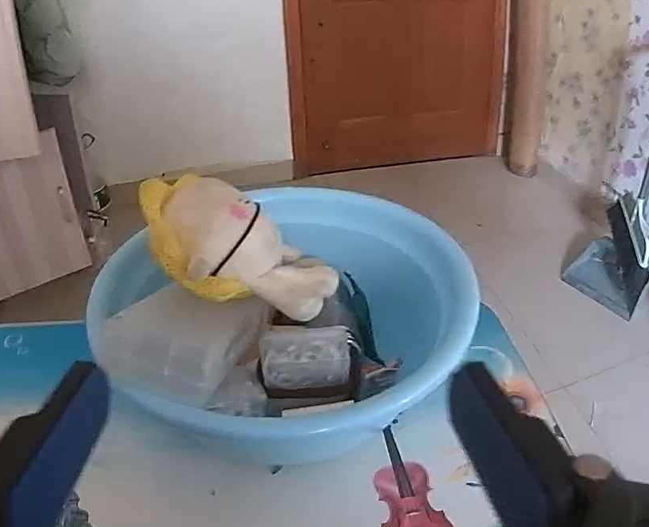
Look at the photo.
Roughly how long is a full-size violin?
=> A full-size violin is about 60 centimetres long.
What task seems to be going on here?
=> Sorting items in a tub
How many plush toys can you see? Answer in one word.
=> One
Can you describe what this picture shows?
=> A gripper is held over a light blue tub containing a plush toy and several other items, in a tiled room with a reddish-brown door.
Give the depth of the spot @ (358, 312) relative to the camera.
=> The z-distance from the camera to the spot @ (358, 312) is 35.5cm.
